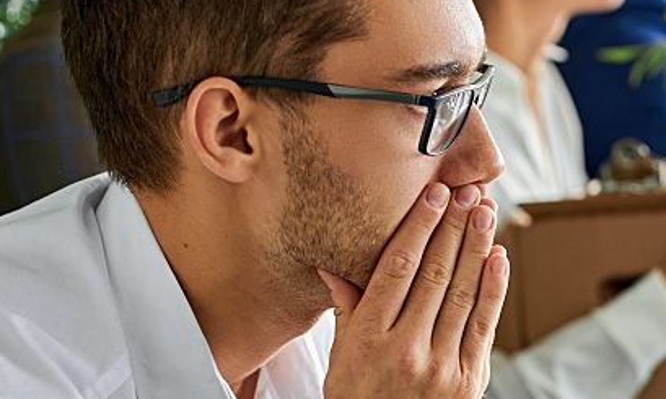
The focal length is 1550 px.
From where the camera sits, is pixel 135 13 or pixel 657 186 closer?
pixel 135 13

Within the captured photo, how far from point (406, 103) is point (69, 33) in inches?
10.4

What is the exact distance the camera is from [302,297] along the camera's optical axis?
117 cm

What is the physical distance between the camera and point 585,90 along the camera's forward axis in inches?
89.3

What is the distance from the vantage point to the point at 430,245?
3.71ft

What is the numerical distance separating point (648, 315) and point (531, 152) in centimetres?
34

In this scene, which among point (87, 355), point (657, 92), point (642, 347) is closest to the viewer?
point (87, 355)

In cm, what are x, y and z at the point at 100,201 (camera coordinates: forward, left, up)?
(123, 18, 0)

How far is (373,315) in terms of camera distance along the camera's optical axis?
112cm

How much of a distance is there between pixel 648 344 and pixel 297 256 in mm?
711

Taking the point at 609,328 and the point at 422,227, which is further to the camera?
the point at 609,328

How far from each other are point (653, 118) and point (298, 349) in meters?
1.06

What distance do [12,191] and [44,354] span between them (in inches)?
25.0

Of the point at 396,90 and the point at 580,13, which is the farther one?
the point at 580,13

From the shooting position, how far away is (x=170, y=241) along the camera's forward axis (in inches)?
46.2

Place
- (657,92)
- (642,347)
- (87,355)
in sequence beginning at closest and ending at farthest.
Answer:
(87,355)
(642,347)
(657,92)

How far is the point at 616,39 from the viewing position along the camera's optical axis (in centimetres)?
229

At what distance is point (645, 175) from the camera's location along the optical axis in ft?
6.06

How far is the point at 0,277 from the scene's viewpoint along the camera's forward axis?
1.10m

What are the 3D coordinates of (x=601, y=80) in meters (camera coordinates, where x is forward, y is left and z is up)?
(2.27, -0.39, 0.18)

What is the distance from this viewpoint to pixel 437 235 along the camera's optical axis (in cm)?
113

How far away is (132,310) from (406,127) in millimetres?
237

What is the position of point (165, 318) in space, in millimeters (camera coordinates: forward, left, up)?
(1136, 120, -86)
